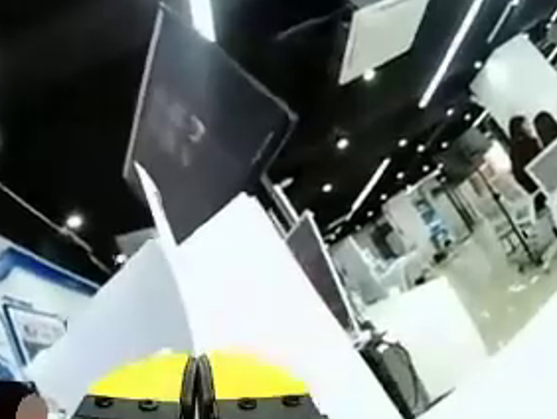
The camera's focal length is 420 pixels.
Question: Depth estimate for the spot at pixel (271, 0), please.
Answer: 2.64 m.

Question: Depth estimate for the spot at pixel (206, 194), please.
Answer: 0.93 m.

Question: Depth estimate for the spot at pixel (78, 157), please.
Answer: 2.92 m.

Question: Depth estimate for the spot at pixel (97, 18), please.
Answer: 2.02 m.

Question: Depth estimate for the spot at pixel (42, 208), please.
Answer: 3.17 m.

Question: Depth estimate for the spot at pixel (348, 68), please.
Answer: 3.35 m.

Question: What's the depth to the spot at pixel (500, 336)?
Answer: 2.79 m.

